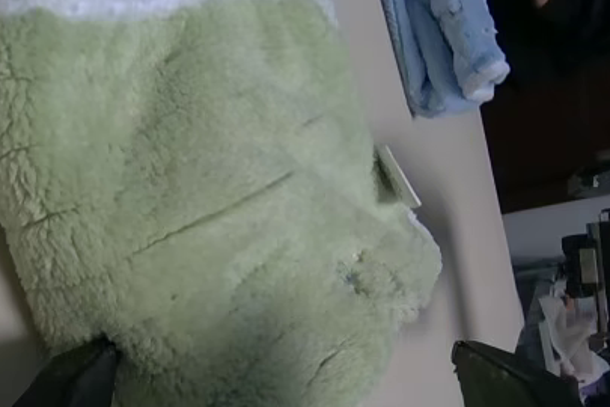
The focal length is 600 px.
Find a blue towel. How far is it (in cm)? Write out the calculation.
Pixel: (451, 61)
Edges: (387, 25), (484, 0)
Size in the image = sqrt((484 - 387)^2 + (25 - 0)^2) = 100 px
True size: about 6.7 cm
Depth = focal length * true size / size in the image = 600 * 6.7 / 100 = 40.2 cm
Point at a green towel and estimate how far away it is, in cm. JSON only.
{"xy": [193, 207], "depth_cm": 13.3}
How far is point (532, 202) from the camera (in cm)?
191.6
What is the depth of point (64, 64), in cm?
11.6
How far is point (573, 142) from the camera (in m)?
1.812
